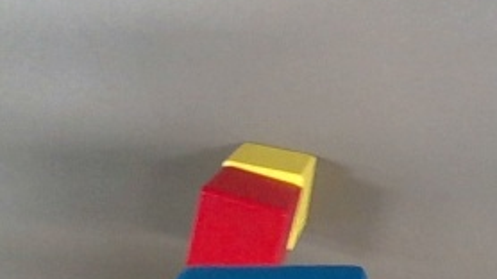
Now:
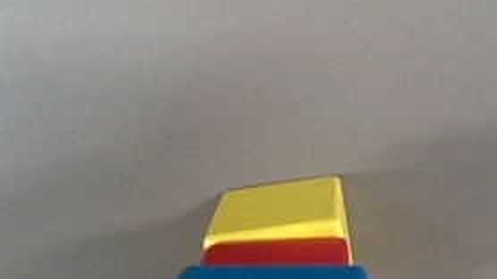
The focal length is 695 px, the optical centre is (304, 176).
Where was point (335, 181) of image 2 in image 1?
[311, 156]
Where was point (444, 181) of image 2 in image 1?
[375, 179]
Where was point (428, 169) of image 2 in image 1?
[368, 169]
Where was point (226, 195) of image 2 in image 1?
[245, 143]
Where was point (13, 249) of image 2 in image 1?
[107, 131]
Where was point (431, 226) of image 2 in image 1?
[360, 204]
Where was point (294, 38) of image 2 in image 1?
[316, 65]
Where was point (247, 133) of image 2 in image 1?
[270, 110]
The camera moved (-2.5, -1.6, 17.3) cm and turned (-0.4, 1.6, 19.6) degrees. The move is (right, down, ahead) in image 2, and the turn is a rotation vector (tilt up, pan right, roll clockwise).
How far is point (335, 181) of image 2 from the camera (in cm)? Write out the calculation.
Same point in image 1: (311, 156)
Lens distortion: small
Corrected for the turn = (311, 156) rotated by (0.4, -1.6, -19.6) degrees = (284, 153)
Parallax in x = 284 - 335 = -51 px
Pixels from centre = 284 - 304 = -20 px
Depth = (focal length · move right - pixels from centre · move ahead) / parallax = (695 · (-2.5) - (-20) · 17.3) / (-51) = (-1737.5 - (-346)) / (-51) = -1391.5 / (-51) = 27.3 cm
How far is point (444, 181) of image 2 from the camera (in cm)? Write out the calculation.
Same point in image 1: (375, 179)
Lens distortion: small
Corrected for the turn = (375, 179) rotated by (0.4, -1.6, -19.6) degrees = (352, 154)
Parallax in x = 352 - 444 = -92 px
Pixels from centre = 352 - 304 = 48 px
Depth = (focal length · move right - pixels from centre · move ahead) / parallax = (695 · (-2.5) - 48 · 17.3) / (-92) = (-1737.5 - 830.4) / (-92) = -2567.9 / (-92) = 27.9 cm
